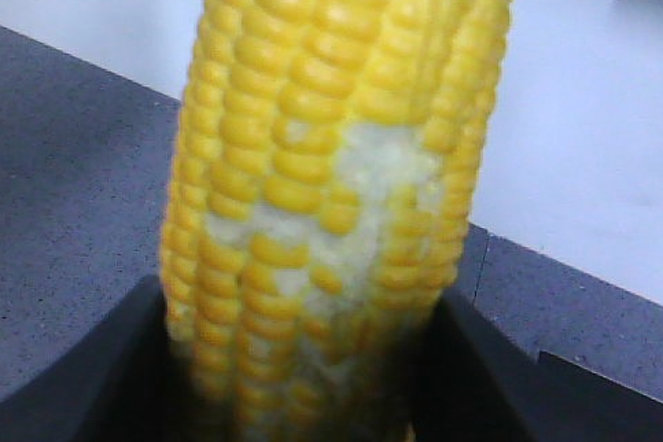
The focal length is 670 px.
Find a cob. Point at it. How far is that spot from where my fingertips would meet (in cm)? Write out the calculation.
Where the fingertips would meet: pixel (302, 323), depth: about 12.0 cm
Cob: pixel (350, 44), depth: about 8.5 cm
Ahead = object depth - fingertip depth = 8.5 - 12.0 = -3.5 cm
Right of the fingertips: about 0.6 cm
Down from the fingertips: about -4.4 cm
Straight-line distance = sqrt(ahead^2 + right^2 + down^2) = sqrt((-3.5)^2 + 0.6^2 + (-4.4)^2) = 5.7 cm
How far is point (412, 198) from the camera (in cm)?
9.3
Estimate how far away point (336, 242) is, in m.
0.092
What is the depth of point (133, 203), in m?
0.545
